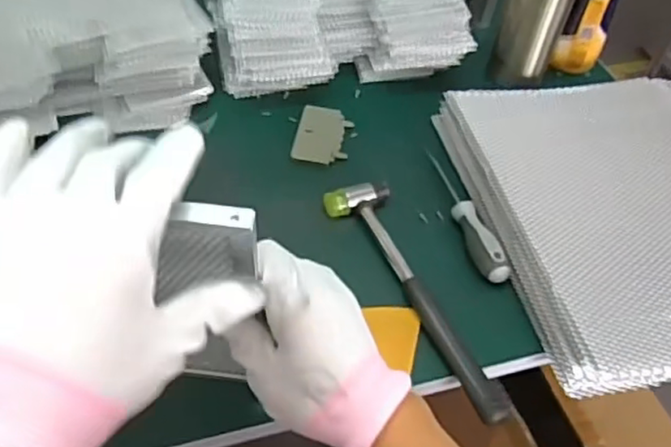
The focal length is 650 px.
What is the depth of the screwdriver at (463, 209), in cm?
61.8
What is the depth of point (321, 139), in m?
0.688
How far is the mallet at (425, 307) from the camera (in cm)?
55.2
